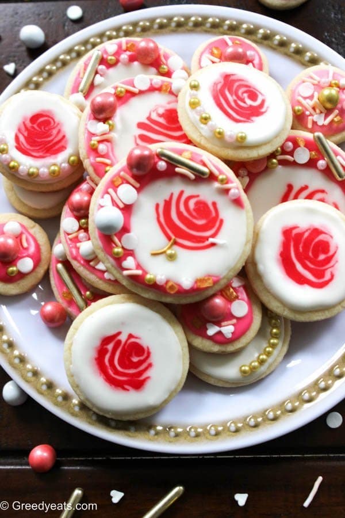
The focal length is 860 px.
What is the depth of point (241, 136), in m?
0.371
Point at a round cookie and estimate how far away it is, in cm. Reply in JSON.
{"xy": [171, 223], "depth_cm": 37.2}
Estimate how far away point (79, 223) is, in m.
0.388
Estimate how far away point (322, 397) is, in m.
0.391
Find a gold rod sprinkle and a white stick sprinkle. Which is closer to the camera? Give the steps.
Gold rod sprinkle: pixel (183, 162), depth ≈ 36.7 cm
White stick sprinkle: pixel (313, 491), depth ≈ 40.8 cm
Comparison: 36.7 < 40.8
Closer: gold rod sprinkle
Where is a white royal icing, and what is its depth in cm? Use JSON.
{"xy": [147, 337], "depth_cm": 37.9}
